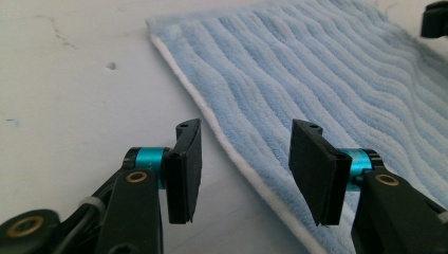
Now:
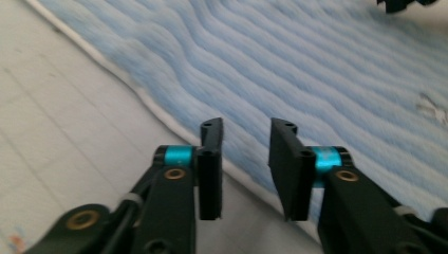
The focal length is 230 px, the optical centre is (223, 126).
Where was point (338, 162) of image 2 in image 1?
on the gripper
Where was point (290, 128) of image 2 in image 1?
on the gripper
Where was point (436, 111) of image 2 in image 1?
out of view
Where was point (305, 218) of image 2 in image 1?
on the gripper
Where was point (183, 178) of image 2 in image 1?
on the gripper
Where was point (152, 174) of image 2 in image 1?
on the gripper
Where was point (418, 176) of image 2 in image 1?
out of view
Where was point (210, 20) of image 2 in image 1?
out of view
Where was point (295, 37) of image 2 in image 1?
out of view
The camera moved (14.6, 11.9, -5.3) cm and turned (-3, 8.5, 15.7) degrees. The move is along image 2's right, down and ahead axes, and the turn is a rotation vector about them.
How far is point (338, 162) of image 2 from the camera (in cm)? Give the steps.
Match in image 1: it moves with the camera, so can't triangulate
Depth ≈ 7.5 cm
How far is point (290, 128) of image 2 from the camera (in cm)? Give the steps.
Match in image 1: it moves with the camera, so can't triangulate
Depth ≈ 9.0 cm
